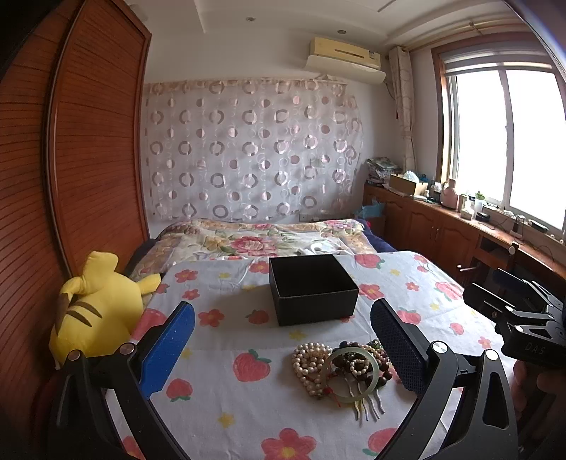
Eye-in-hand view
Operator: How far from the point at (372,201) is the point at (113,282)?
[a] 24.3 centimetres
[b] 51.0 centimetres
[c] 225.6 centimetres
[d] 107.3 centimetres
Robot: [c]
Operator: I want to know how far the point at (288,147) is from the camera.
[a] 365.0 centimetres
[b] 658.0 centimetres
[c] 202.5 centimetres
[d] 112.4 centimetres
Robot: [c]
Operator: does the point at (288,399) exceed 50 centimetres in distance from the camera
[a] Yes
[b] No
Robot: [b]
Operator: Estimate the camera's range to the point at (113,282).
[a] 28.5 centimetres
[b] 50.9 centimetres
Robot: [b]
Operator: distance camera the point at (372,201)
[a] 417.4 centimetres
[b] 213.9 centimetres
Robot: [b]
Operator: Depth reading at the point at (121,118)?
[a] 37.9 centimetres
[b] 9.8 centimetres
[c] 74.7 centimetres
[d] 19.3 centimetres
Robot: [c]
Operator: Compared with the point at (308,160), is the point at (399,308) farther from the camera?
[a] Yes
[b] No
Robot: [b]
